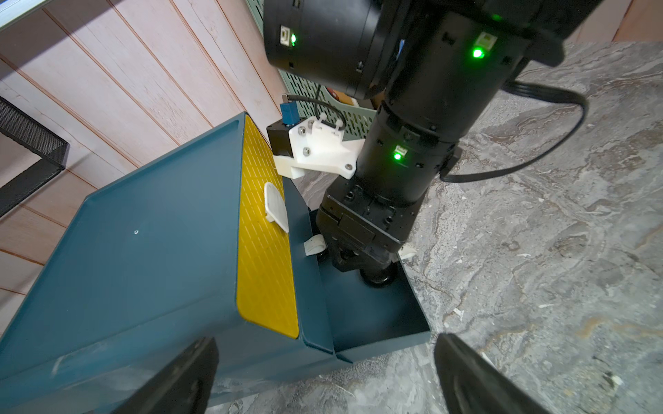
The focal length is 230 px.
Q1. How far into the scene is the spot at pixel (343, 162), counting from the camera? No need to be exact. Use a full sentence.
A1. The range from the camera to the spot at pixel (343, 162) is 17 cm.

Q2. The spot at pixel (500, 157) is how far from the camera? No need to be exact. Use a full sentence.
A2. Seen from the camera, the spot at pixel (500, 157) lies at a depth of 35 cm.

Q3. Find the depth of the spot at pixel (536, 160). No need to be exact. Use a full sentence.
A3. In this image, the depth of the spot at pixel (536, 160) is roughly 32 cm.

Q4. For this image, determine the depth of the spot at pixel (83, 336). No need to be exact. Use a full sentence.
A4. The camera depth at the spot at pixel (83, 336) is 14 cm.

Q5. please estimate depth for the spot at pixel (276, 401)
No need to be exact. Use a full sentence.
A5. The spot at pixel (276, 401) has a depth from the camera of 28 cm.

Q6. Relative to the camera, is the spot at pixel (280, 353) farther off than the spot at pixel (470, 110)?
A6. Yes.

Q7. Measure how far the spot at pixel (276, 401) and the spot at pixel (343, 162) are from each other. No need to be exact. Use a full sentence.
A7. As the crow flies, the spot at pixel (276, 401) to the spot at pixel (343, 162) is 28 cm.

